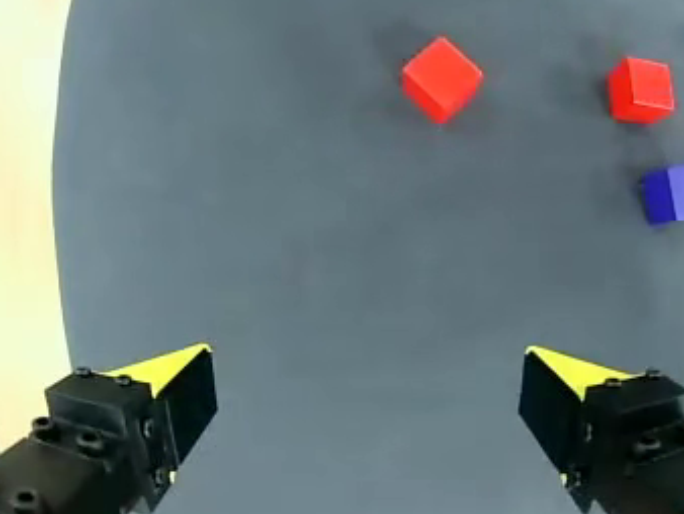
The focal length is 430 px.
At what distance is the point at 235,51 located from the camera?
24.0 cm

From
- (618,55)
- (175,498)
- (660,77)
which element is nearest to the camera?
(660,77)

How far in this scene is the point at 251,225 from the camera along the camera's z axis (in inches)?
9.33

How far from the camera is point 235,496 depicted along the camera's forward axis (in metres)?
0.24

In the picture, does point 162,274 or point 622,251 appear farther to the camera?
point 162,274

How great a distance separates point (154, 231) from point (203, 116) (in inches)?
3.03

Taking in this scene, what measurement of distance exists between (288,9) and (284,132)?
0.09m

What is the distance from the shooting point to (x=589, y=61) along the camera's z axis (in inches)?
8.32

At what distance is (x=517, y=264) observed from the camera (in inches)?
8.59

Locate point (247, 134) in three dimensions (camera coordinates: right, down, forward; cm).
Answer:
(-5.6, -7.0, 23.8)

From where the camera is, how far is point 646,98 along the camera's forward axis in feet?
0.59

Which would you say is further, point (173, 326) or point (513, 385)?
point (173, 326)

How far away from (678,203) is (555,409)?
0.17 m

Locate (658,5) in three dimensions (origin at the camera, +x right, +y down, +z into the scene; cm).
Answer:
(22.9, -17.3, 20.2)

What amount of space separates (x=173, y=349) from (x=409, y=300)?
0.473 ft

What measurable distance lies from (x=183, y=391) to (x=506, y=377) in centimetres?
18.1

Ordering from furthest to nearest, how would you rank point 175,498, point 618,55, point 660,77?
point 175,498
point 618,55
point 660,77

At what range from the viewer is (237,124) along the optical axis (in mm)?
239

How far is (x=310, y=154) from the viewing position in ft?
0.76

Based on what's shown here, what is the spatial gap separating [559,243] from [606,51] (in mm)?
131

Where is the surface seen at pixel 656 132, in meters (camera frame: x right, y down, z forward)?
(0.197, -0.071, 0.206)

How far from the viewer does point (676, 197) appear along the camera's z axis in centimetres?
17.7
